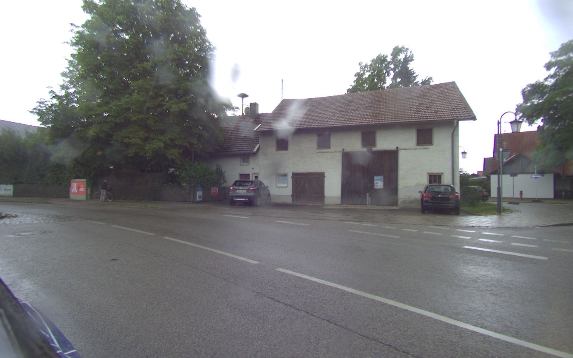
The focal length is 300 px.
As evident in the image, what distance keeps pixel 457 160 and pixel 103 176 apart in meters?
24.4

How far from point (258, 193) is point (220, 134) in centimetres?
702

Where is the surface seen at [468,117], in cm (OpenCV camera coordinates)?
(1073, -337, 1714)

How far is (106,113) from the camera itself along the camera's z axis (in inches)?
685

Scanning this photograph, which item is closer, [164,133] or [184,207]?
[184,207]

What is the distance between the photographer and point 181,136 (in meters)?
18.5

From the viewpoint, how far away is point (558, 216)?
13.0 meters

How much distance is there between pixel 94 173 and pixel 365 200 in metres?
19.5

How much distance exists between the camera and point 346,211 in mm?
15601

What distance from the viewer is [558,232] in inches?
336

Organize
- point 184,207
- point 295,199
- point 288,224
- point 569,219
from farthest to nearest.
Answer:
point 295,199
point 184,207
point 569,219
point 288,224

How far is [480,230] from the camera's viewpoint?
29.1ft

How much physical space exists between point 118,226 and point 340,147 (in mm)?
14563

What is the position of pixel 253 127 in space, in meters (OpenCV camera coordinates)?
(-2.50, -4.31, 26.18)

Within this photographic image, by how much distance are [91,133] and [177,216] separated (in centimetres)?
859

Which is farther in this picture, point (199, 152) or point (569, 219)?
point (199, 152)

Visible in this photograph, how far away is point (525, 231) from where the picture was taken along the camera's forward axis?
340 inches

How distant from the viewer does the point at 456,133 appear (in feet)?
59.3

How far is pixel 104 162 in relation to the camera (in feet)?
64.4

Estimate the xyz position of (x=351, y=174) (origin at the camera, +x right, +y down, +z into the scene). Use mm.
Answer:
(4700, -196, 20116)

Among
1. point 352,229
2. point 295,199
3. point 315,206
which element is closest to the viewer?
point 352,229

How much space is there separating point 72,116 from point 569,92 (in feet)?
126
